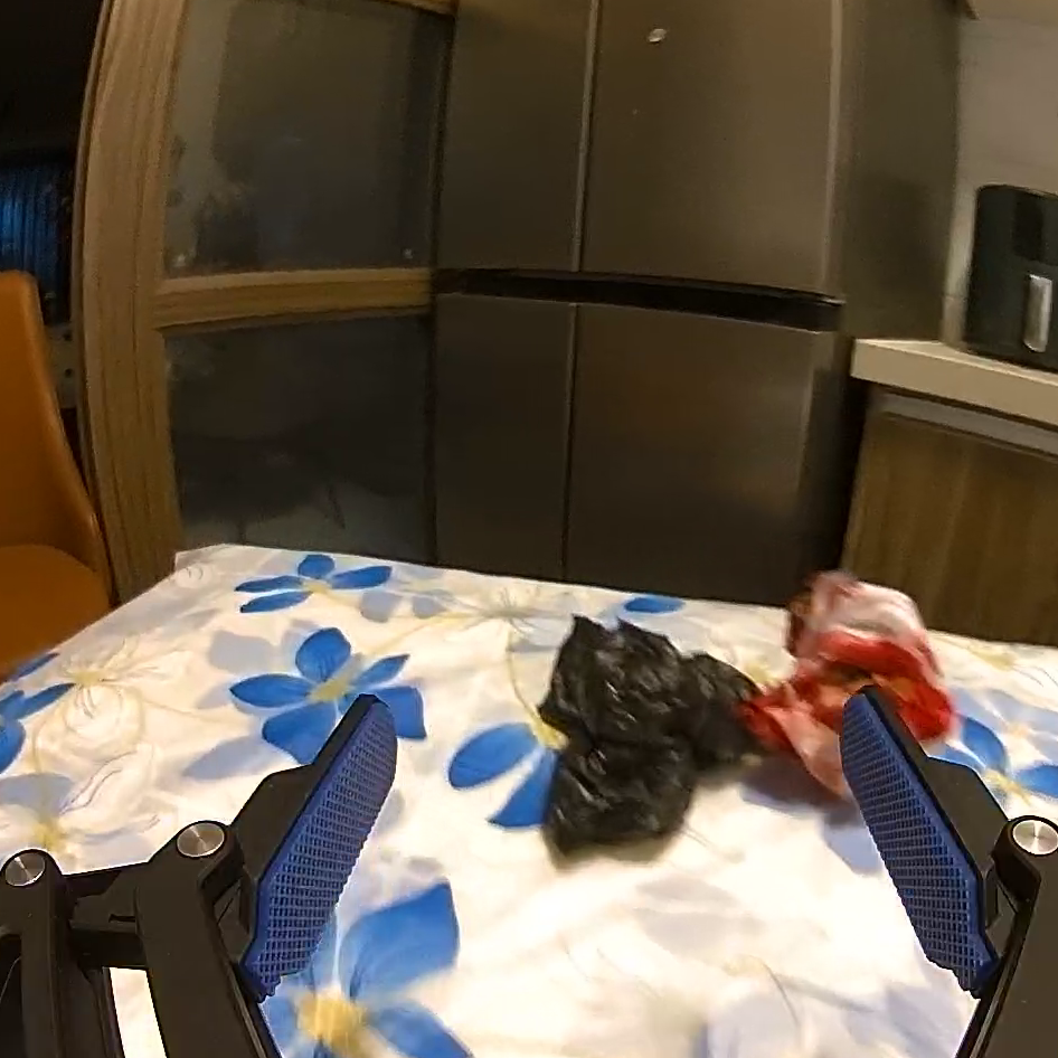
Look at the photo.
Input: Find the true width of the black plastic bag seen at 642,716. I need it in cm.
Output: Around 7.0 cm, I'd say.
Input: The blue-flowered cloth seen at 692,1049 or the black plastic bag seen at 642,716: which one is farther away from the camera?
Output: The black plastic bag, by depth.
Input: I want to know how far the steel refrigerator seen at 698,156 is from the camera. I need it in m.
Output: Close to 0.748 m.
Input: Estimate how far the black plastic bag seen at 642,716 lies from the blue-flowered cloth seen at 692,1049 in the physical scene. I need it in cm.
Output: roughly 12.2 cm
